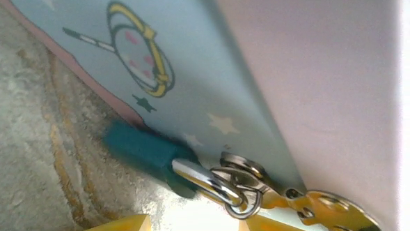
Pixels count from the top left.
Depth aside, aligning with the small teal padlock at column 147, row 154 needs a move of 1.3 cm to the left and 3.2 cm up.
